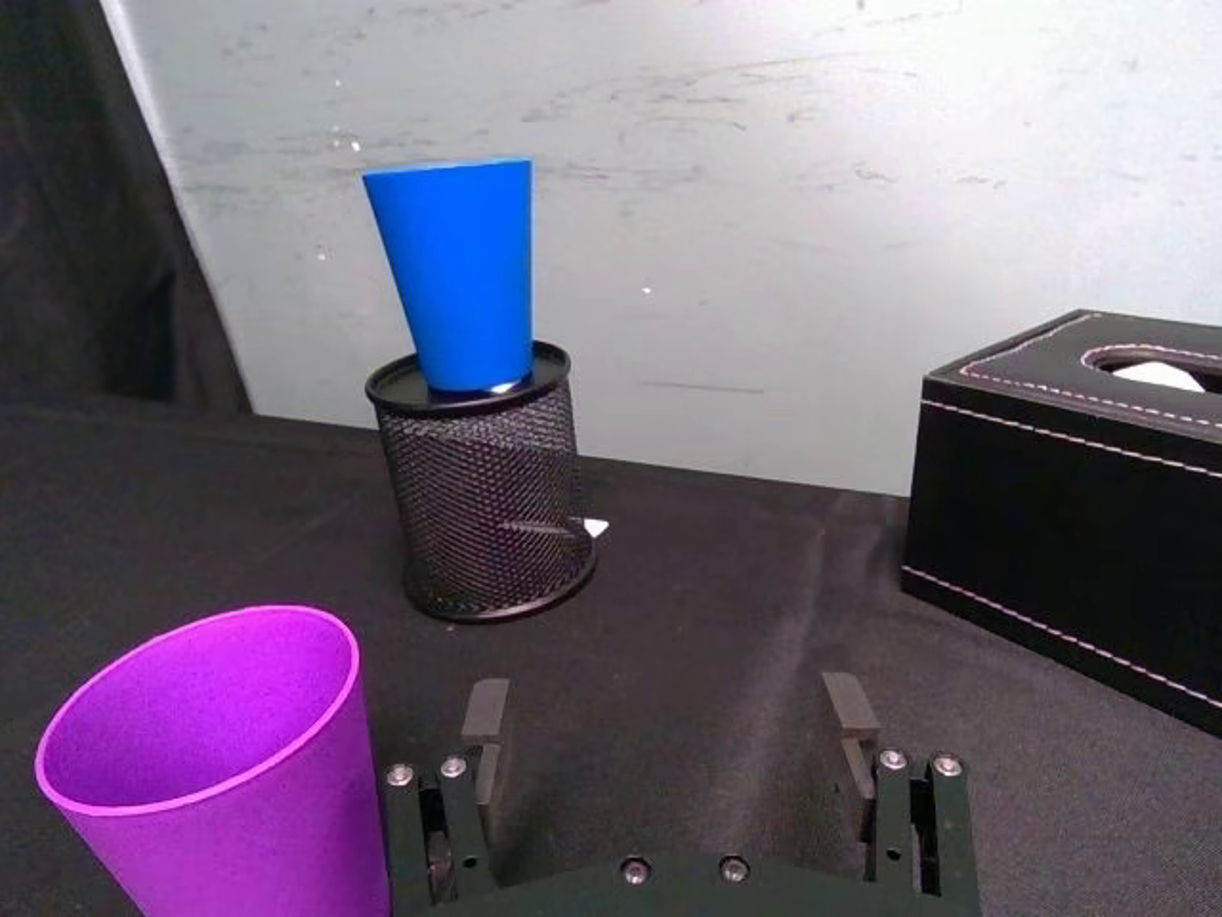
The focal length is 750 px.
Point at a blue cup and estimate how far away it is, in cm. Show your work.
Position in the image: (451, 220)
Endpoints: (397, 281), (530, 273)
Apparent size = sqrt((530 - 397)^2 + (281 - 273)^2) = 133 px
True size: about 5.0 cm
Distance = focal length * true size / apparent size = 750 * 5.0 / 133 = 28.2 cm
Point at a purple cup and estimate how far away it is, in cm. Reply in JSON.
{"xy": [210, 763], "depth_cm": 19.1}
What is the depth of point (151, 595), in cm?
35.5
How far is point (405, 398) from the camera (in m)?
0.292
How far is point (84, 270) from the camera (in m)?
0.839
